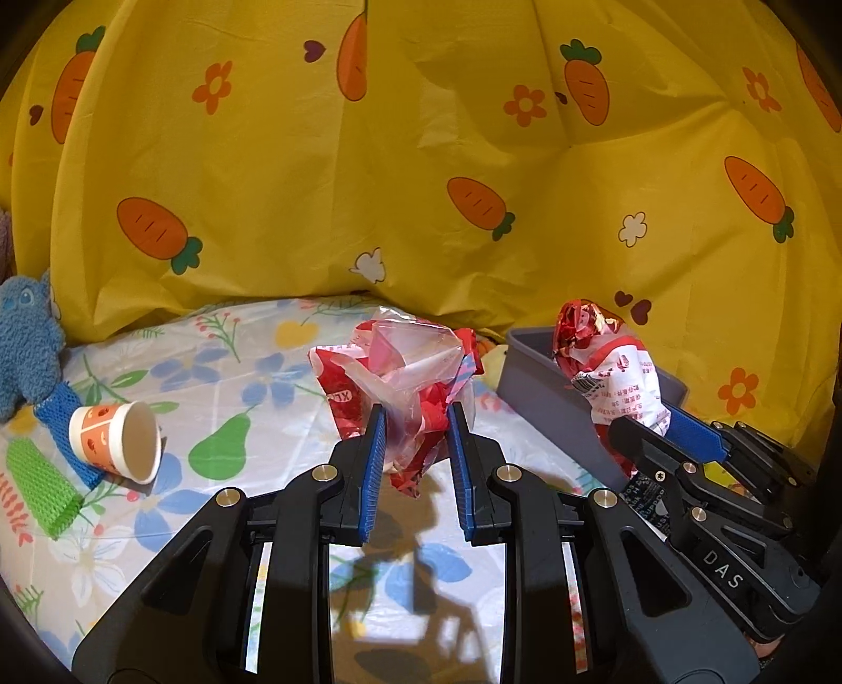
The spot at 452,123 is 34 cm above the table.
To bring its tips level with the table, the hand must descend 14 cm.
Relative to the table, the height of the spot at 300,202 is 18 cm.
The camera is 23 cm above the table.
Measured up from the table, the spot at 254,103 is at 32 cm.
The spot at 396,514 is 0 cm above the table.
